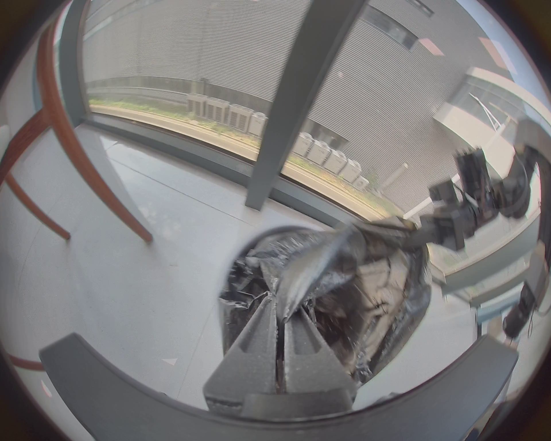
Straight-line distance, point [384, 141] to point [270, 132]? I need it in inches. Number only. 13.8
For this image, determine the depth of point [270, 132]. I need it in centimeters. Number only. 28.3
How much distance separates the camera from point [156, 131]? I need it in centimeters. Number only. 47.9
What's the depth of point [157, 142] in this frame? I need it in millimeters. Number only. 464
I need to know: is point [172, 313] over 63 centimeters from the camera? No
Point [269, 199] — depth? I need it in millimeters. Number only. 546
